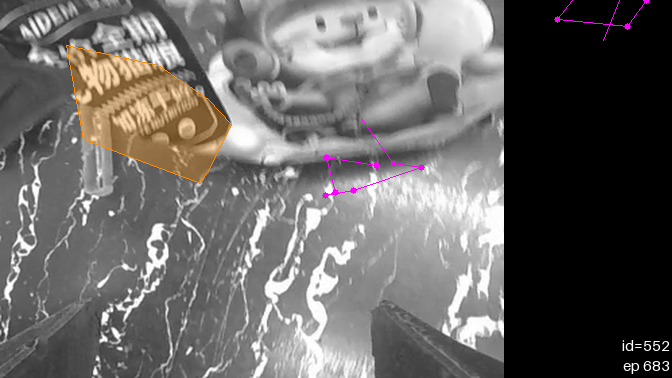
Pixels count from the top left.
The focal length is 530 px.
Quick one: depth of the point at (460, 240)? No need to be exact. Approximately 46 cm.
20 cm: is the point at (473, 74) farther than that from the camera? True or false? True.
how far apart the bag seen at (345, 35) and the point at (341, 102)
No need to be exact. Approximately 6 cm.
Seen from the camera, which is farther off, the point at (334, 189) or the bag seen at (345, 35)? The point at (334, 189).
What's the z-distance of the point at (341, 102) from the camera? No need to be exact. Approximately 35 cm.
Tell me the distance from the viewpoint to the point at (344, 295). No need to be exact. Approximately 48 cm.
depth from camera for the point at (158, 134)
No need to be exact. Approximately 36 cm.
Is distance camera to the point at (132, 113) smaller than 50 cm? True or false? True.
